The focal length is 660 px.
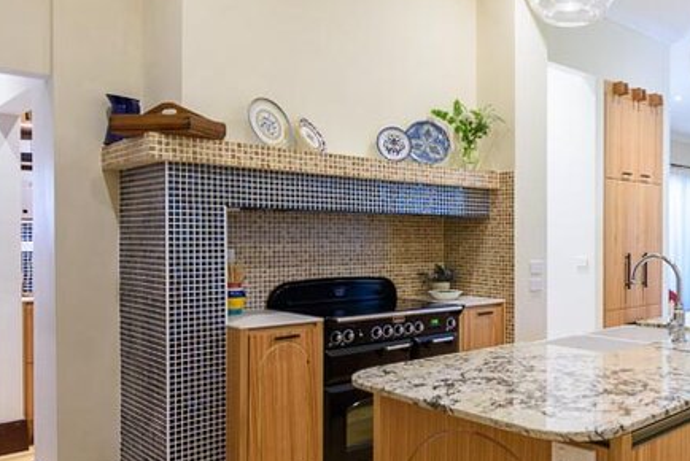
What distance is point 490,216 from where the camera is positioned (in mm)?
3969

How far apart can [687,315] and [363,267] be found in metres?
1.85

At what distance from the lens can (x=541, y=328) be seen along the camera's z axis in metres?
3.86

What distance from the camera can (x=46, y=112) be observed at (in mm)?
3391

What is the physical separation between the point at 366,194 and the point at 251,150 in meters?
0.67

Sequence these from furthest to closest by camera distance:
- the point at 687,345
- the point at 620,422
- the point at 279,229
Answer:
the point at 279,229, the point at 687,345, the point at 620,422

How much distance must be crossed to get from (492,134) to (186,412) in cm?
233

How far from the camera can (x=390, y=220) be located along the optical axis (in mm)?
3998

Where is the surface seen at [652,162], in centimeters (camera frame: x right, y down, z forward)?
(248, -56, 497)

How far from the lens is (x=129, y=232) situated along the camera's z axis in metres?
3.34

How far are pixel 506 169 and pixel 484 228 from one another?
386 mm

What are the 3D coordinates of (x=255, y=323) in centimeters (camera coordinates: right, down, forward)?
(-35, 41, 301)

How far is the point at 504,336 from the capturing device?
384cm

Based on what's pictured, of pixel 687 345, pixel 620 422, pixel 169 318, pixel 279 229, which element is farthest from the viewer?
pixel 279 229

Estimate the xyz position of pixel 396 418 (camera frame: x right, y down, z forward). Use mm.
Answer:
(144, 499, 1726)

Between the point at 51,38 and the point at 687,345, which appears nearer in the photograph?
the point at 687,345

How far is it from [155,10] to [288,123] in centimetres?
75

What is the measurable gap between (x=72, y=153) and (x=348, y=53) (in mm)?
1398

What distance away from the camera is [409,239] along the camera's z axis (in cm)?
408

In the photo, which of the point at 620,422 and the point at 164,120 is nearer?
the point at 620,422

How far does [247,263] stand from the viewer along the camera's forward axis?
11.5 feet

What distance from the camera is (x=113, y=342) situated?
11.2 ft

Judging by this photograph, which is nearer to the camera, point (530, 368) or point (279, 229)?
point (530, 368)
